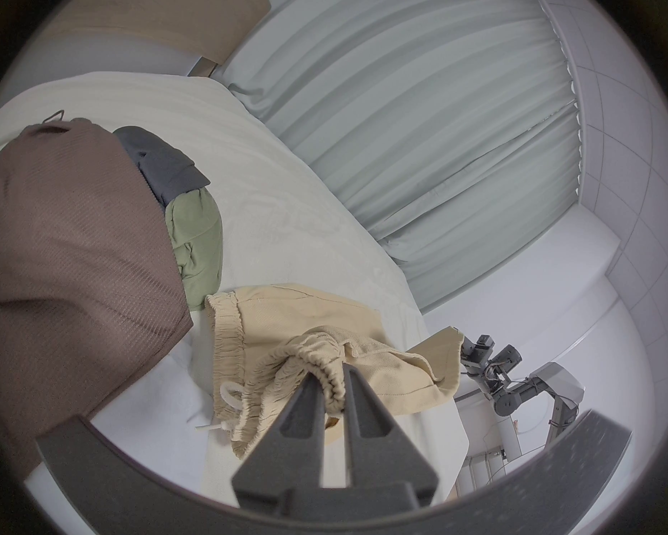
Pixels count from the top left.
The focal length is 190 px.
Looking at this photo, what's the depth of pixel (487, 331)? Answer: ~1.58 meters
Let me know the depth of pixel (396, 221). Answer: ~1.30 meters
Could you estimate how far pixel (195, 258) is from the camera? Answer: ~0.16 meters
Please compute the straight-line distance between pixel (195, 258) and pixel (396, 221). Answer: ~1.33 meters
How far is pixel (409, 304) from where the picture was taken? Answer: ~1.12 meters
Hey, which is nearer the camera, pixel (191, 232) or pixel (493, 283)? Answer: pixel (191, 232)
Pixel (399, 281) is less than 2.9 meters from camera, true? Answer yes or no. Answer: yes
